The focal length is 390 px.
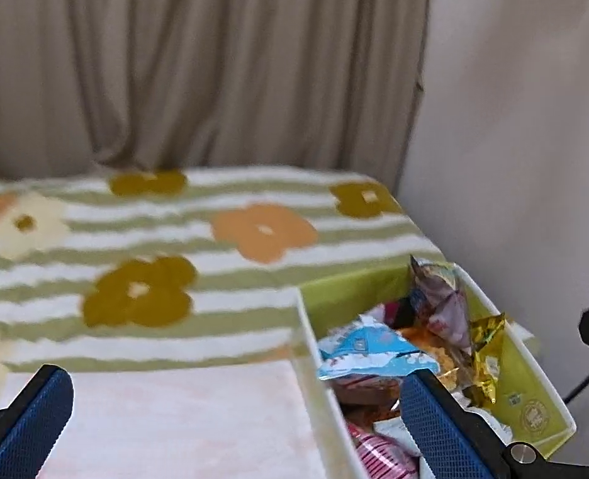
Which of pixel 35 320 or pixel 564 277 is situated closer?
pixel 35 320

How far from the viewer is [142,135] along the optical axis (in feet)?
4.362

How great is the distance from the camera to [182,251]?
979 millimetres

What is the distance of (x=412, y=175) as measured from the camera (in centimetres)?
152.3

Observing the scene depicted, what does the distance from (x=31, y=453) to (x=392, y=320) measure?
0.454 metres

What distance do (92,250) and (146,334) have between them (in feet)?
1.170

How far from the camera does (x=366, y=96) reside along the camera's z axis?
1.447 meters

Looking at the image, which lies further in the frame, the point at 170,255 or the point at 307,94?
the point at 307,94

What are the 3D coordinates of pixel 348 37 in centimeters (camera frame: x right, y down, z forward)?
(22.1, -74.8, 129.4)

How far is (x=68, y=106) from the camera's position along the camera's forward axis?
1.202 meters

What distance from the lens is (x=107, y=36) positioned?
999 millimetres

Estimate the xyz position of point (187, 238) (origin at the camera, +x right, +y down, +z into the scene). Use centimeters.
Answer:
(-29.1, -0.3, 102.5)

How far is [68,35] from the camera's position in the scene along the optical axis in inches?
41.18

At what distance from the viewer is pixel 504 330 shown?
42.6 centimetres

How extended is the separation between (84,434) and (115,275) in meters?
0.556

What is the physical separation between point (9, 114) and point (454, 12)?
169.1cm

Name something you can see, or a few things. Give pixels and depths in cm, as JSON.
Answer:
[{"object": "pale pink towel", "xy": [174, 478], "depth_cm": 34.6}]

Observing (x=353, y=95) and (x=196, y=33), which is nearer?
(x=196, y=33)
